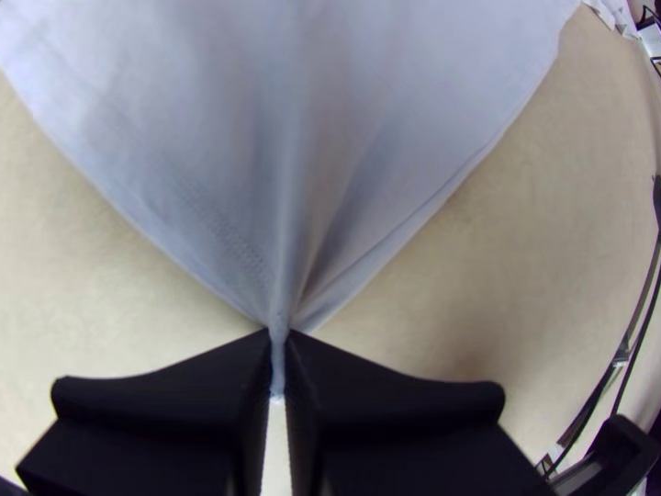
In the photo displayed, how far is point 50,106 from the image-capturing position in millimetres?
90

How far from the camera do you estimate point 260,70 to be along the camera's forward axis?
0.357 feet

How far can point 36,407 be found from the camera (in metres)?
0.093

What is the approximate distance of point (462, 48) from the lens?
0.126m

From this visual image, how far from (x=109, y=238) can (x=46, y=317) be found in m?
0.053

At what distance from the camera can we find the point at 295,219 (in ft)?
0.359

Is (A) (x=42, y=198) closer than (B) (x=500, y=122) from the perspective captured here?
Yes

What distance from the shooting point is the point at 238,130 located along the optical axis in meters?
0.109

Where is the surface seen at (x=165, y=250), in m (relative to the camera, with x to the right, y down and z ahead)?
(-0.060, 0.001, 0.106)

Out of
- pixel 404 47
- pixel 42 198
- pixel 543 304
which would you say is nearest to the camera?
pixel 42 198

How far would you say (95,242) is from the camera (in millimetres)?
100

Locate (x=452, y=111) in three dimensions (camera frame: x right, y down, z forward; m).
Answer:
(0.056, -0.060, 0.126)

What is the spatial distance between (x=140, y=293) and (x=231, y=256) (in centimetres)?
4.0

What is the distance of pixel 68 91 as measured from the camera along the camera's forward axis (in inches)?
3.61

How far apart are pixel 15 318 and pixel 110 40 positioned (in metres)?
0.141

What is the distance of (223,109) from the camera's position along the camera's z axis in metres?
0.107

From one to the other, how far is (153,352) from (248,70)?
0.119 m

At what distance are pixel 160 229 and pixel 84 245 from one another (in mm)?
35

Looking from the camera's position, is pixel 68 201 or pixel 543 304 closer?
pixel 68 201

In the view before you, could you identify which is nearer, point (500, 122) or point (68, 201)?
point (68, 201)

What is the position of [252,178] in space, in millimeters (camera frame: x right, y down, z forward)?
(-27, -24, 106)

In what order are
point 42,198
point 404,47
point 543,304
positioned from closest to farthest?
point 42,198, point 404,47, point 543,304

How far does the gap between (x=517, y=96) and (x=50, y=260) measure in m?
0.238
